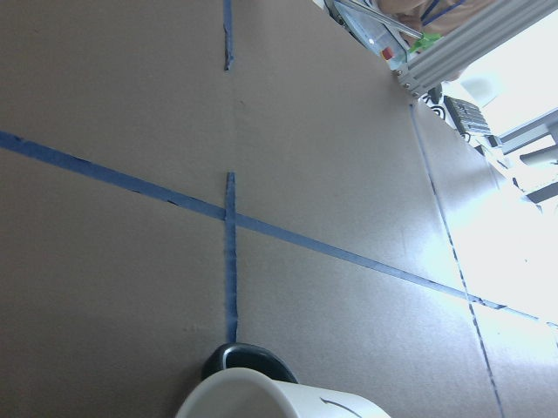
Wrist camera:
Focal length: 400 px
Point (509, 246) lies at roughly 79.7cm from the camera.
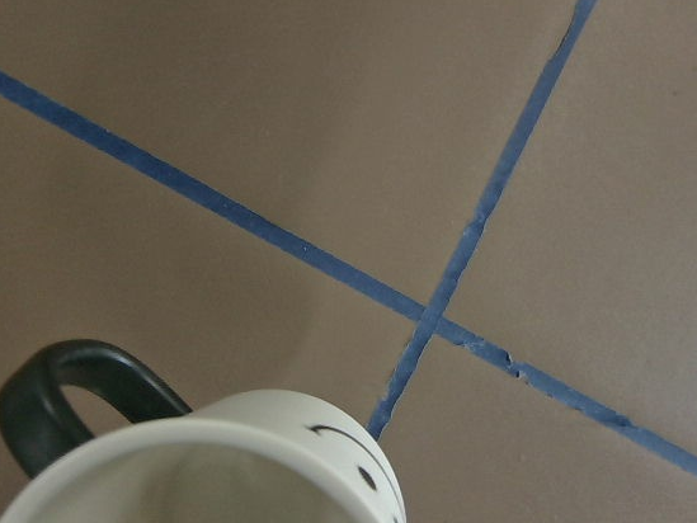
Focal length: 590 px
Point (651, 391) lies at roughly 32.9cm from the camera.
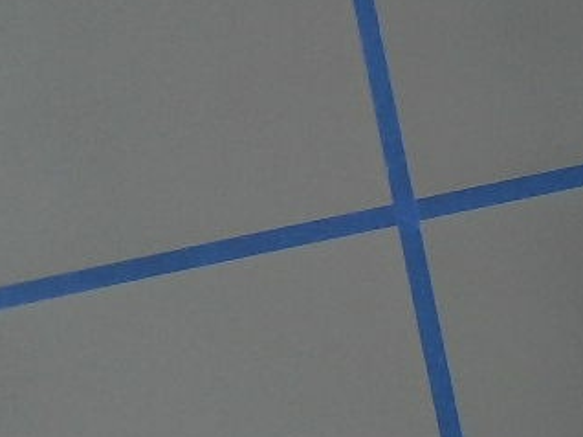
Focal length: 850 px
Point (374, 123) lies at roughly 39.4cm from the camera.
